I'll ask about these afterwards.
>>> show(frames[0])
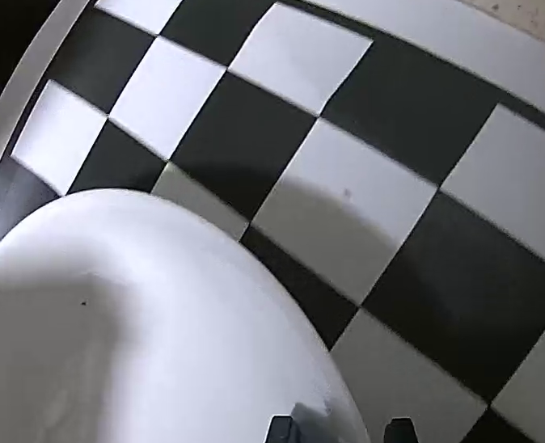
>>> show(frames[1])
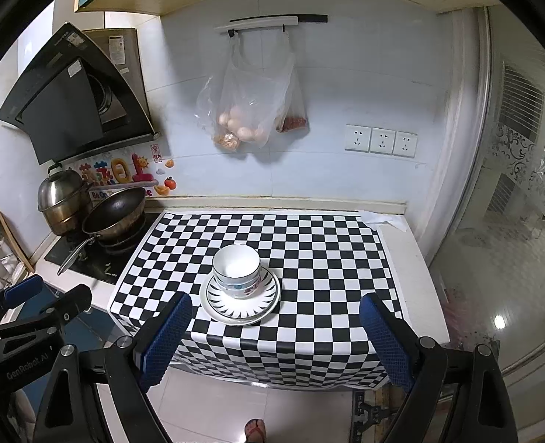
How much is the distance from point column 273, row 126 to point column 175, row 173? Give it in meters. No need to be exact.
0.46m
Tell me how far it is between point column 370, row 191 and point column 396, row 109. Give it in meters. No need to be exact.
0.32m
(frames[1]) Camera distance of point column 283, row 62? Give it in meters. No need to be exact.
0.50m
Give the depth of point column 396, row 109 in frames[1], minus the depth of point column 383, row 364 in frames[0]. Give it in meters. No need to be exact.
0.45m
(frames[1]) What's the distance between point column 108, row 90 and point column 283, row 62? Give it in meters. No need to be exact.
0.58m
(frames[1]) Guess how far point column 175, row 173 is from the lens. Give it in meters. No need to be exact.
0.85m
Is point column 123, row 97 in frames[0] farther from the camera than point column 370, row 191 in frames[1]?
no
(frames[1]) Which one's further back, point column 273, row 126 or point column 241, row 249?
point column 273, row 126
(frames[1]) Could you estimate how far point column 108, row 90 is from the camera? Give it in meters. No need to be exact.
0.52m
